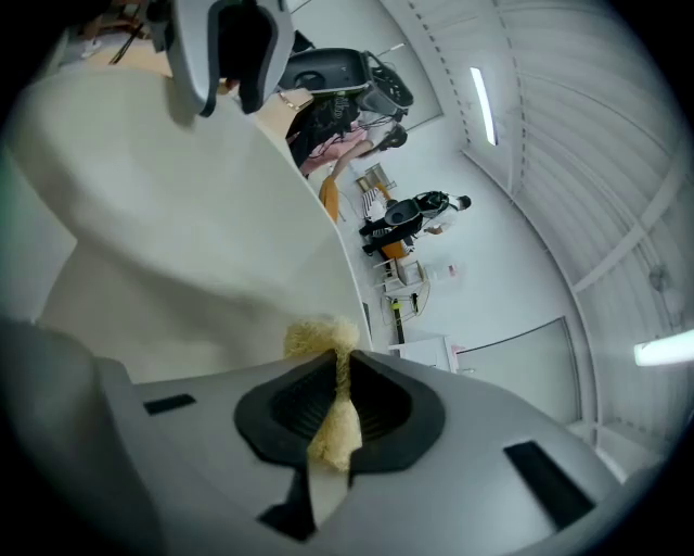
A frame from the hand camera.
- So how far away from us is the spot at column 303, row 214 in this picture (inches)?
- 6.1 in
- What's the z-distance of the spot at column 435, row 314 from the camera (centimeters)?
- 236.5 cm
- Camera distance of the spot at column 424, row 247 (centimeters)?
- 290.1 cm
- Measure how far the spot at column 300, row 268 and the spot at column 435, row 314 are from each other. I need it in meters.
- 2.718 m
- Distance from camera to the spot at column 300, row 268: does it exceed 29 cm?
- nope
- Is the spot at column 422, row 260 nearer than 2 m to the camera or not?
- nope
